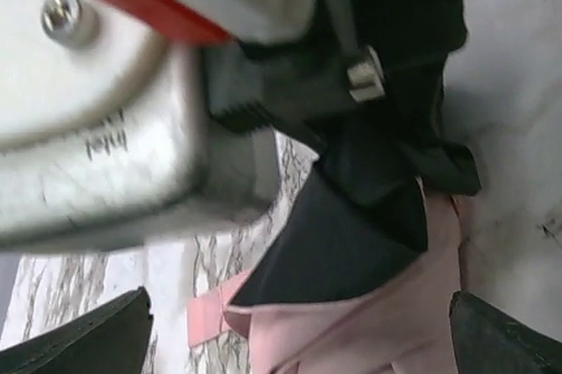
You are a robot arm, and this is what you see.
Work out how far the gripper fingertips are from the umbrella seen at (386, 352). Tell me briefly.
The umbrella seen at (386, 352) sits 3.4 cm from the gripper's fingertips.

